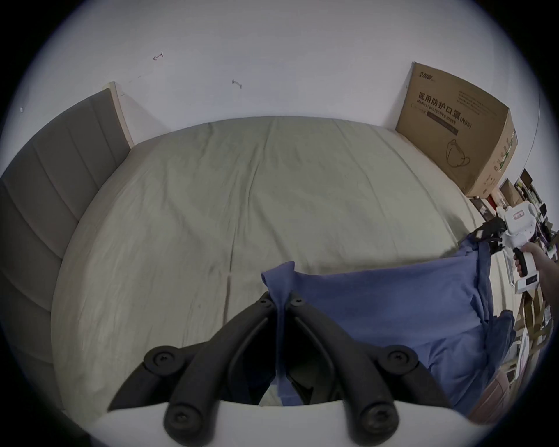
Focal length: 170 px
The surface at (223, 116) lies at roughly 62.8 cm from the camera.
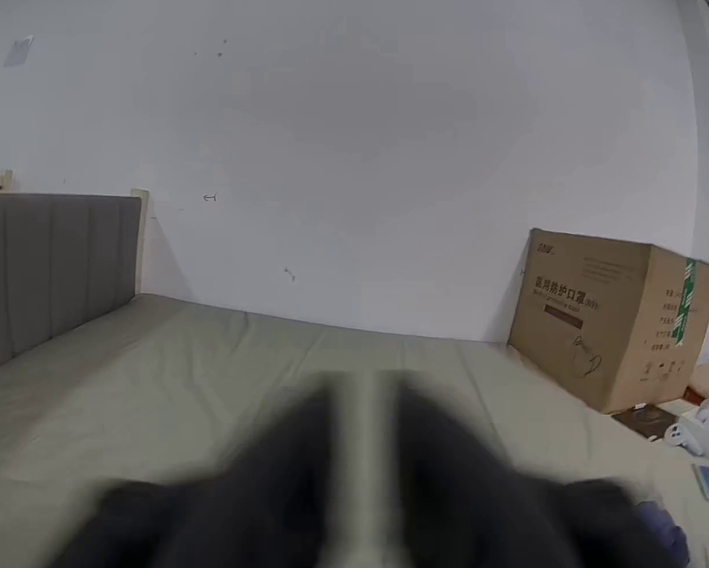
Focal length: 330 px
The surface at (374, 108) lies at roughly 105.9 cm from the camera.
